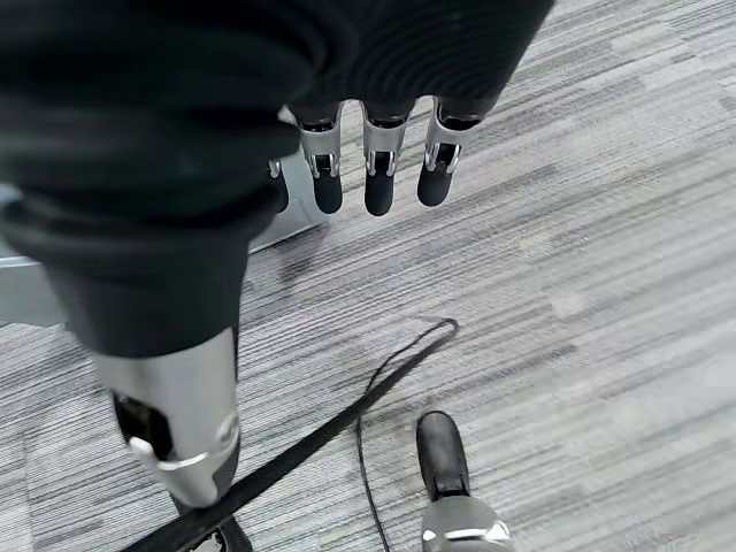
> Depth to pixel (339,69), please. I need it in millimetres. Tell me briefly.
I'd say 70 mm.
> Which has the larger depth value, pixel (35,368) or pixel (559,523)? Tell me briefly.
The farther one is pixel (35,368).
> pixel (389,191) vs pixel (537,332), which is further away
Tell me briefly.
Pixel (537,332) is more distant.
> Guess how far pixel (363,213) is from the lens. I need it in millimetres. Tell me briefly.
Roughly 632 mm from the viewpoint.
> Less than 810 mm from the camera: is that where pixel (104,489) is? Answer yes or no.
yes
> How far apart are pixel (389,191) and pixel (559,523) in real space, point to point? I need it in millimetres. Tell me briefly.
My estimate is 589 mm.
